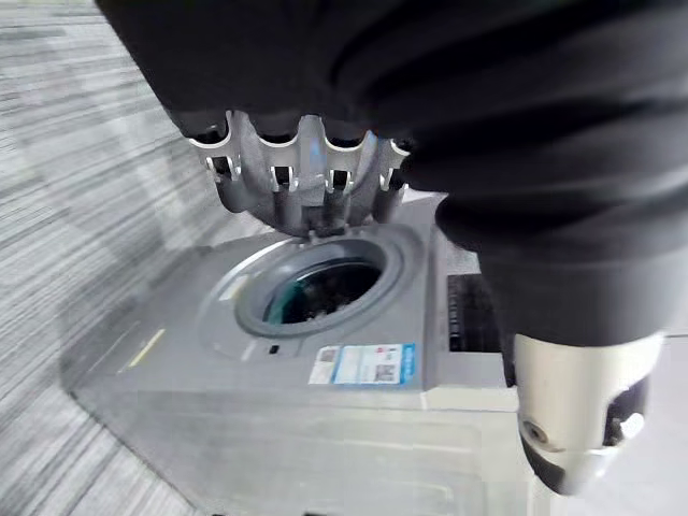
Looking at this photo, would you say the surface at (153, 305) is nearer to the camera than the surface at (334, 112)? True or false?

False

distance camera the surface at (65, 87)
Answer in cm.

65.1 centimetres

Which is the closer of the two, the surface at (59, 159) or the surface at (145, 266)?

The surface at (59, 159)

Could you estimate how far the surface at (547, 450) is from the camera? Answer in cm.

25.6 centimetres

Let me know the depth of the surface at (285, 420). Answer in cm.

44.7 centimetres

I'd like to know the distance between the surface at (65, 87) and the surface at (59, 159). Answer in cm.

15.3 centimetres

